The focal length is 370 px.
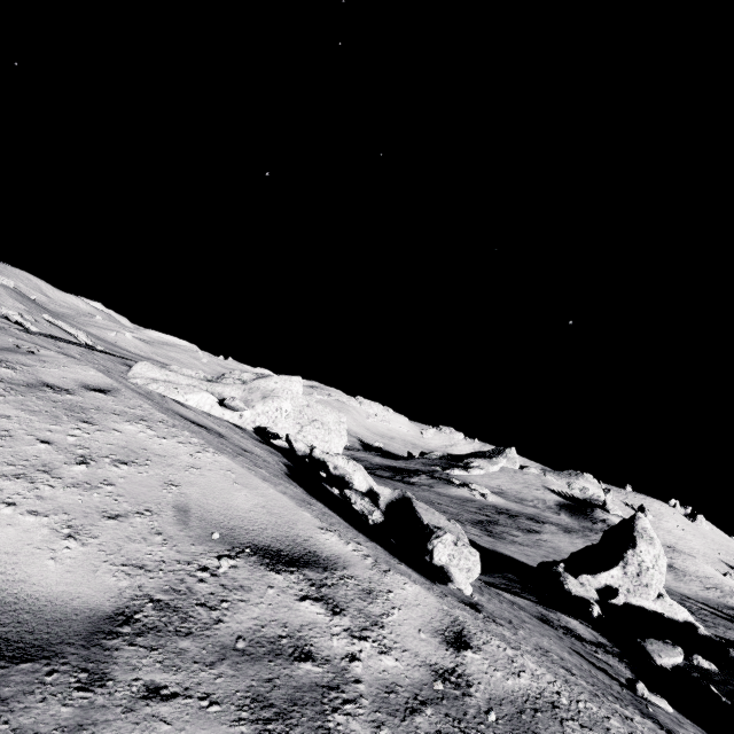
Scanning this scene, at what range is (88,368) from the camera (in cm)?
435

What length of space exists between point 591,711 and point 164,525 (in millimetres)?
3264

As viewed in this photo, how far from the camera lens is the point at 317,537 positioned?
10.3ft

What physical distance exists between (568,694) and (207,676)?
8.57 ft

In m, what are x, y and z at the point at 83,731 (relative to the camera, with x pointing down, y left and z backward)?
(1.20, 0.94, -1.21)

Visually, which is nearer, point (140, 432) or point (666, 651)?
point (140, 432)

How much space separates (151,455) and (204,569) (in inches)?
53.5

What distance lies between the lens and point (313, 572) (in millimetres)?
2693

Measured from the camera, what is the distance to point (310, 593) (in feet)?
8.14

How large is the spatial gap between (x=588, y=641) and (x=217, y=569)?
9840 mm

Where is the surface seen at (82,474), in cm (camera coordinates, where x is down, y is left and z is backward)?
(76, 201, -259)

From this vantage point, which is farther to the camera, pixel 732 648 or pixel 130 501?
pixel 732 648

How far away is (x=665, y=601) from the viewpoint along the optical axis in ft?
46.5

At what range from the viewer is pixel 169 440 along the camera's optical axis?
358 centimetres

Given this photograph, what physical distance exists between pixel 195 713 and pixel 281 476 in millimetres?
3773

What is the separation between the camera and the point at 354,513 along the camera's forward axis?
6.36 meters

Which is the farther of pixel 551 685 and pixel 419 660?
pixel 551 685

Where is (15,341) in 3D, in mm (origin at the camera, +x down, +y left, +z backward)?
(-325, 4430, -4625)

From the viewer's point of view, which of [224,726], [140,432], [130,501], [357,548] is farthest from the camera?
[140,432]

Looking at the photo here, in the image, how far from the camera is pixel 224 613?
204cm

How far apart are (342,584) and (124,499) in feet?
5.44

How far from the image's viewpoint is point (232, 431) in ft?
21.5

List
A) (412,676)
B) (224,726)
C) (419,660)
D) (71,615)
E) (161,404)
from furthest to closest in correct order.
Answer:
(161,404)
(419,660)
(412,676)
(71,615)
(224,726)
